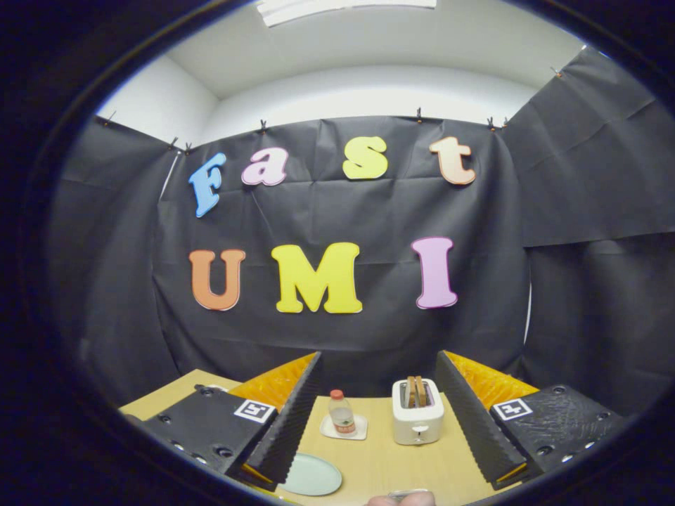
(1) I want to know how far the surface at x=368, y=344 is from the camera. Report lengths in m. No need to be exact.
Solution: 0.78
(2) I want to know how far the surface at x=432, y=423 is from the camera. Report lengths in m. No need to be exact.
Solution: 0.32
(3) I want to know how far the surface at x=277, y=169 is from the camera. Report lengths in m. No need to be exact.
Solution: 0.96
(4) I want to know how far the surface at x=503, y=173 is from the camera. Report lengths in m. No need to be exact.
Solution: 0.74
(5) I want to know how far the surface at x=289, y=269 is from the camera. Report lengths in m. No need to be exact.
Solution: 0.88
